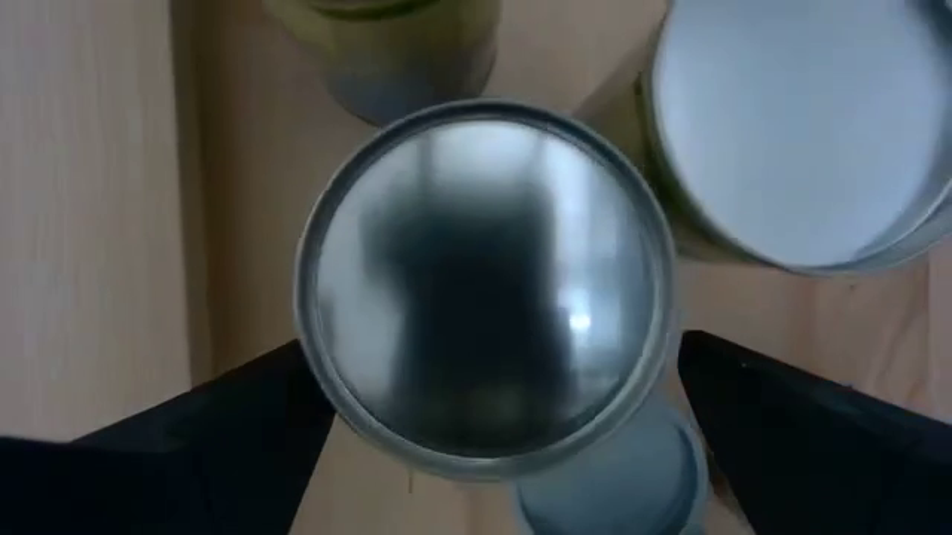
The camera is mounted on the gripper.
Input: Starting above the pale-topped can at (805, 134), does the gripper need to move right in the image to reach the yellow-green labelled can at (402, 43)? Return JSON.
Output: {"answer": "no"}
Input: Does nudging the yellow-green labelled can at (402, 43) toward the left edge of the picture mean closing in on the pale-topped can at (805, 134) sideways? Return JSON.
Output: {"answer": "no"}
